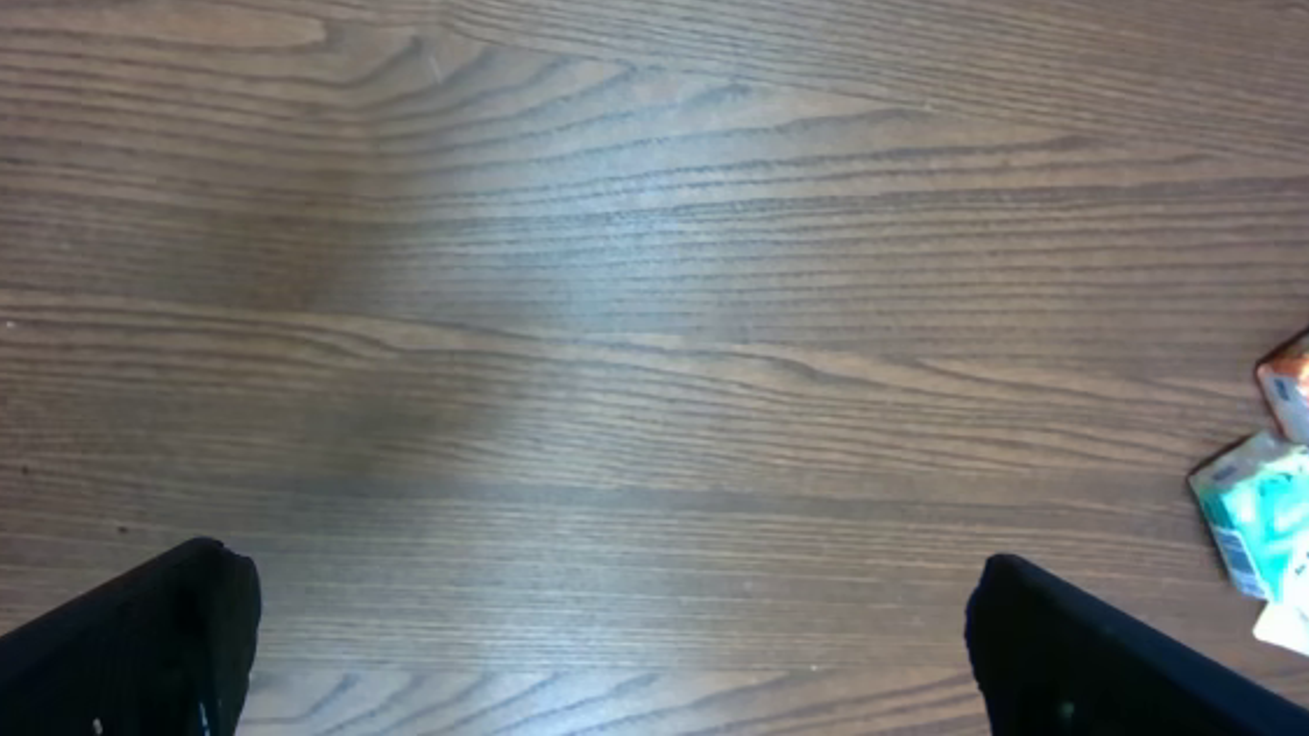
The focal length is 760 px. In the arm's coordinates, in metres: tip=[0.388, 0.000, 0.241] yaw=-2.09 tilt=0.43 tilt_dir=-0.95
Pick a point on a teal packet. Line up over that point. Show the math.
Teal packet: at (1258, 487)
Where the gripper would land: (500, 355)
Offset right in the image ≈ 0.386 m
Offset up in the image ≈ -0.069 m
Image right, in the arm's axes = (cos(yaw), sin(yaw)) = (cos(-2.09), sin(-2.09)) = (-0.496, -0.868)
Image up, in the arm's axes = (-sin(yaw), cos(yaw)) = (0.868, -0.496)
Move = offset right × image right + offset up × image up = 0.386 × (-0.496, -0.868) + (-0.069) × (0.868, -0.496) = (-0.251, -0.301) m
Goal = tip + move = (0.388, 0.000) + (-0.251, -0.301) = (0.137, -0.301) m
Distance to move = √((-0.251)² + (-0.301)²) = 0.392 m
Lined up before moving (within 0.02 m)? 0.392 ≥ 0.02, so no
